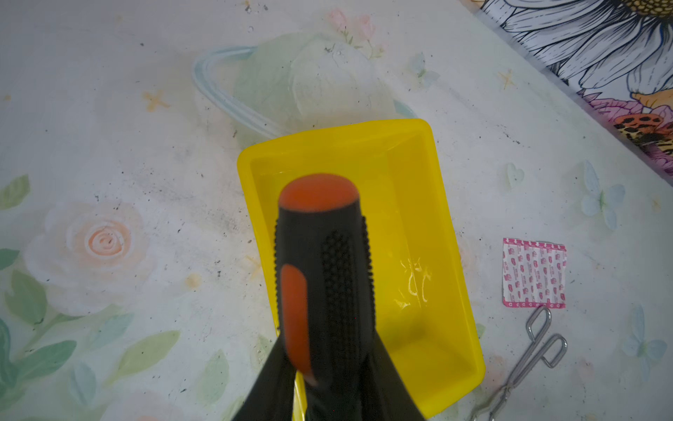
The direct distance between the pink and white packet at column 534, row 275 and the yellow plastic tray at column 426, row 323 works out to 20.0 cm.
